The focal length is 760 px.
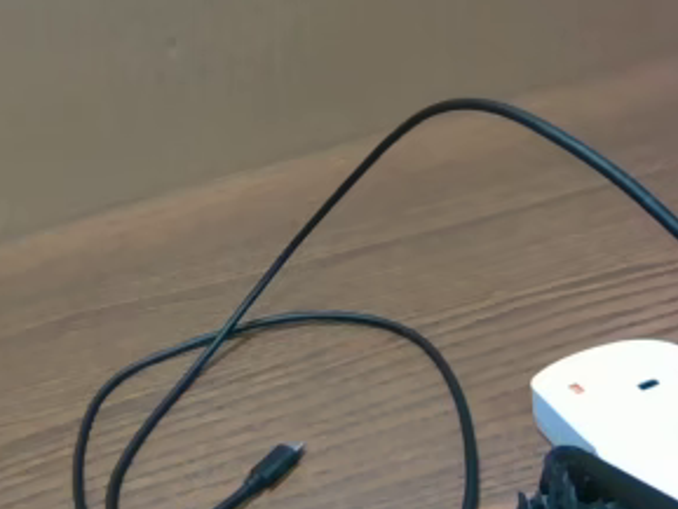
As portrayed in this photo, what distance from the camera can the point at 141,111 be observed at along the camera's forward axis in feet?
1.957

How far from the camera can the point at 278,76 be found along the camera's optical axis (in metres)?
0.612

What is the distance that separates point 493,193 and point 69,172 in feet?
1.083

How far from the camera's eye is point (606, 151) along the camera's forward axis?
1.807 feet

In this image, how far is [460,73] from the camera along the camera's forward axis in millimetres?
649

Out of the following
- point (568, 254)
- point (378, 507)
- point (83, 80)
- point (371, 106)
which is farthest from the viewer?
point (371, 106)

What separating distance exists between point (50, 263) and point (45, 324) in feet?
0.281

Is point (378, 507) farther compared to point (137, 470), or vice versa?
point (137, 470)

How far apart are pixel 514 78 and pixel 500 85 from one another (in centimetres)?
1.2

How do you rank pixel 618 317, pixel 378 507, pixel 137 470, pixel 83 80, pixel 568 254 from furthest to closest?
pixel 83 80 → pixel 568 254 → pixel 618 317 → pixel 137 470 → pixel 378 507

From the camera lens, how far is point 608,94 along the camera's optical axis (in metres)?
0.622

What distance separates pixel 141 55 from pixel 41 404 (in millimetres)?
294

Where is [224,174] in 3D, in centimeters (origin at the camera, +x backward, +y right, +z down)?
(-63.7, -9.7, -6.7)

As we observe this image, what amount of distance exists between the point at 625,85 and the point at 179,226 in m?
0.358

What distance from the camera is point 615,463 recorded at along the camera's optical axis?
10.86 inches

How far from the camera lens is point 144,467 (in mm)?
362

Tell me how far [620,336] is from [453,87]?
0.315 metres

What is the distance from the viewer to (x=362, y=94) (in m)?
0.636

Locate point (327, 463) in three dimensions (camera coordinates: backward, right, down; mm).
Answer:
(-350, -7, 92)

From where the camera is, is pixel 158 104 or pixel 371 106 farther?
pixel 371 106

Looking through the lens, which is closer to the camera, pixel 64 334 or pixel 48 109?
pixel 64 334

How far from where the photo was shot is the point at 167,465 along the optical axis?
361 millimetres

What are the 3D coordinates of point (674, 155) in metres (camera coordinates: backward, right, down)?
(-0.528, 0.204, -0.063)
